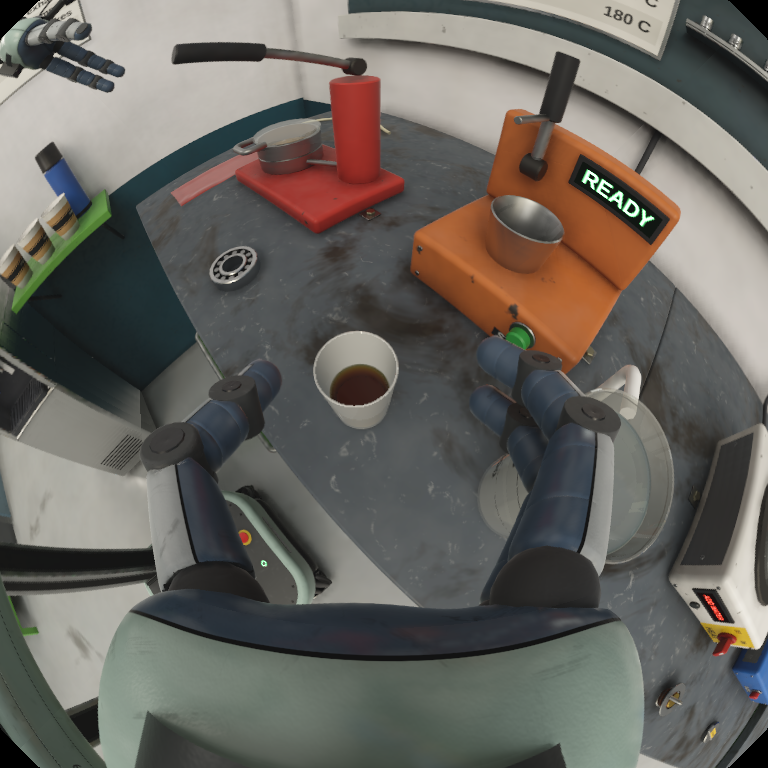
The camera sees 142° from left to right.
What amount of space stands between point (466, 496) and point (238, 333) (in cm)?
30.6

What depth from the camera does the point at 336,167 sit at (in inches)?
17.39

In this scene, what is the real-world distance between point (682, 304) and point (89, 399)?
5.343ft

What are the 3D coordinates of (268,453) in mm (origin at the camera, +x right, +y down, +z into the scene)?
(-456, 274, 1150)

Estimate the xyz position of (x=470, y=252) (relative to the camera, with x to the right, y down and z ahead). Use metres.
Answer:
(0.091, -0.138, 0.297)

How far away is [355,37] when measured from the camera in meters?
0.435

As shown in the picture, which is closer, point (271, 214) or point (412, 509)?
point (412, 509)

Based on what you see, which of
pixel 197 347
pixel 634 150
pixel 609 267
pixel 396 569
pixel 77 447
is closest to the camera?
pixel 396 569

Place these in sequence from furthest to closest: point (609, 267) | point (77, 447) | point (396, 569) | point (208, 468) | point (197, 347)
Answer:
point (197, 347)
point (77, 447)
point (609, 267)
point (396, 569)
point (208, 468)

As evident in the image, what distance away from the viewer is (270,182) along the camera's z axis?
428mm

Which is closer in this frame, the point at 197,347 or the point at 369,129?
the point at 369,129

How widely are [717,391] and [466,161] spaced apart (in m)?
0.655

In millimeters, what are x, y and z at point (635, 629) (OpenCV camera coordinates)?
(291, 284, 192)

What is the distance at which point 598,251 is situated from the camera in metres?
0.275

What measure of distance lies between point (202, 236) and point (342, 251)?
258 millimetres

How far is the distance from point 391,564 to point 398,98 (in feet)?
3.263

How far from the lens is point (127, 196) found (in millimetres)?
638

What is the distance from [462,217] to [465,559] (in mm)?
364

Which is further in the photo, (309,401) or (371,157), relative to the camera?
(371,157)

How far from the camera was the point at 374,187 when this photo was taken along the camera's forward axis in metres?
0.411

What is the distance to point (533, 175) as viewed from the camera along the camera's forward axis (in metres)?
0.251

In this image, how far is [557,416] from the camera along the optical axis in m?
0.077

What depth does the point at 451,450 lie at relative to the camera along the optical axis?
286 mm
